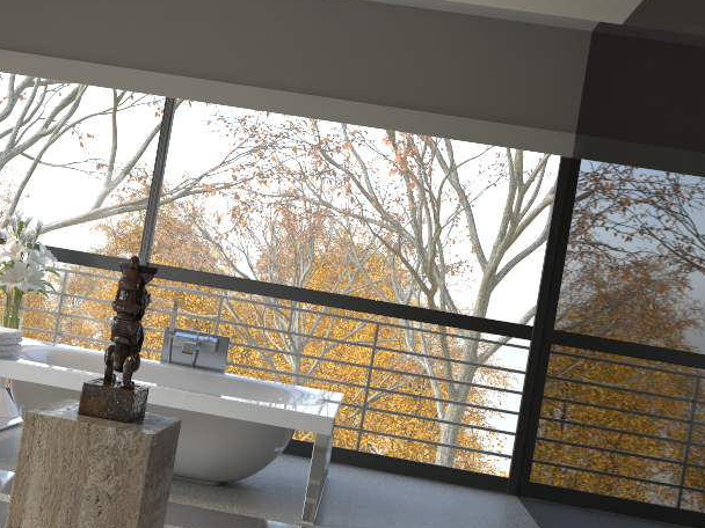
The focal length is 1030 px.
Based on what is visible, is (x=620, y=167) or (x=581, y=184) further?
(x=581, y=184)

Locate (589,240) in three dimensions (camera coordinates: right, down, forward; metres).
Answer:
(1.27, -0.13, 5.62)

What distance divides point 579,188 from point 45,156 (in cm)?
476

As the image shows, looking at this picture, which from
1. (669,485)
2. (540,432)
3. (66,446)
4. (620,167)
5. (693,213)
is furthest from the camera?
(540,432)

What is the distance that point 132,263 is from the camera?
2.32 metres

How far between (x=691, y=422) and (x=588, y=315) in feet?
6.31

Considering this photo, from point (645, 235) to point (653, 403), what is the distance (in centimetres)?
85

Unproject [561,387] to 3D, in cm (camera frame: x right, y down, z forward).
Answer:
(114, 68, 570)

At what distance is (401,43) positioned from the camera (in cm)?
671

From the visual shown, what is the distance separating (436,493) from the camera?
616 cm

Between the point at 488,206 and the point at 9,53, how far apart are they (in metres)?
4.02

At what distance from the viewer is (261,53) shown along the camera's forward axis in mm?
6729

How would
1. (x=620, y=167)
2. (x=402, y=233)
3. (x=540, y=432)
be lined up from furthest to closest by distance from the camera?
(x=402, y=233), (x=540, y=432), (x=620, y=167)

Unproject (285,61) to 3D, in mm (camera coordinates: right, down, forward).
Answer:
(-438, -1324, 6724)

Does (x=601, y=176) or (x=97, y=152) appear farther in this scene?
(x=97, y=152)

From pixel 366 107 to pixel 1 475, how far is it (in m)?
3.34

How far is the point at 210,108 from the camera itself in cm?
876

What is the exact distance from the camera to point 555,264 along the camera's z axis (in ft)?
21.5

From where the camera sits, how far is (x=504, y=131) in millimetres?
6657

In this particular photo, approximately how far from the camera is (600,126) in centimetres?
587

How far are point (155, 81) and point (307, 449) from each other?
2.62 meters

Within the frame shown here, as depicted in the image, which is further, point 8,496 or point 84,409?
point 8,496

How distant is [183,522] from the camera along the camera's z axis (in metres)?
4.34
